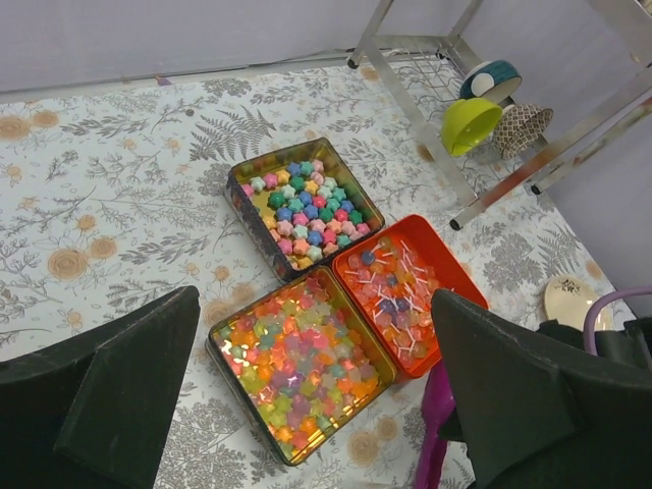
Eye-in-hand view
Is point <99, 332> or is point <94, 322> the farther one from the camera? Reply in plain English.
Point <94, 322>.
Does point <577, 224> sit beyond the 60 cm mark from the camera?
yep
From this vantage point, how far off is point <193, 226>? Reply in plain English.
I'd say 52.9 cm.
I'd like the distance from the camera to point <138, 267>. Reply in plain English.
48.2 cm or so.
